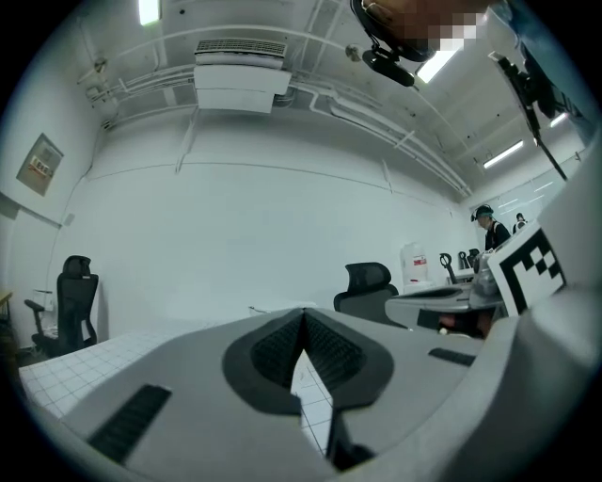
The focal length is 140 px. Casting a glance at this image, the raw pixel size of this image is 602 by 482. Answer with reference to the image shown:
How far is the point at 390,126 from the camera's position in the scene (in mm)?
1344

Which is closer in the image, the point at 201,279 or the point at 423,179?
the point at 201,279

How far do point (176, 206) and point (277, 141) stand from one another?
124.4 centimetres

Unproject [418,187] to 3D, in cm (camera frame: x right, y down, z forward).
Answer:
(215.5, -98.4, 213.6)

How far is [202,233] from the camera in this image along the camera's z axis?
38.43 inches

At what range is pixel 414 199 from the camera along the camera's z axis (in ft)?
6.49

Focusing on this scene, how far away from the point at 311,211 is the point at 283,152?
76.2 cm

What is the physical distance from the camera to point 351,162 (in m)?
1.69

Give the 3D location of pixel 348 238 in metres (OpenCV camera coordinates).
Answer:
(0.451, -0.017, 1.360)

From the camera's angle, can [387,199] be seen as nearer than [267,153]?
No

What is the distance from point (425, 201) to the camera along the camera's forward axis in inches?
82.80

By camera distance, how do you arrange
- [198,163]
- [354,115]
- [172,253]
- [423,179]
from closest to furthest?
[172,253] < [198,163] < [354,115] < [423,179]

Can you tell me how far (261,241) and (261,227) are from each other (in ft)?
0.39

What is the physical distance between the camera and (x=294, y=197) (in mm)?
1293

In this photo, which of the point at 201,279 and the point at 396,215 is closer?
the point at 201,279

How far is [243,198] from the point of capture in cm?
114.1

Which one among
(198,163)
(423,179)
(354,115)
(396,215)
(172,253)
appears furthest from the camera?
(423,179)

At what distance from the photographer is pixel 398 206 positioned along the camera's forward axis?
176.7cm

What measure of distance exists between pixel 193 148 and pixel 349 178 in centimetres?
177.5

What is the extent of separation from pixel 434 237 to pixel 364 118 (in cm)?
218.4

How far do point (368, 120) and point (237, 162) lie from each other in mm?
1600

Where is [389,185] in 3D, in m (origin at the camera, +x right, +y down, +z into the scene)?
(1.274, -0.797, 1.814)

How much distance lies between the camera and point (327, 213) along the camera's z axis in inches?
53.51
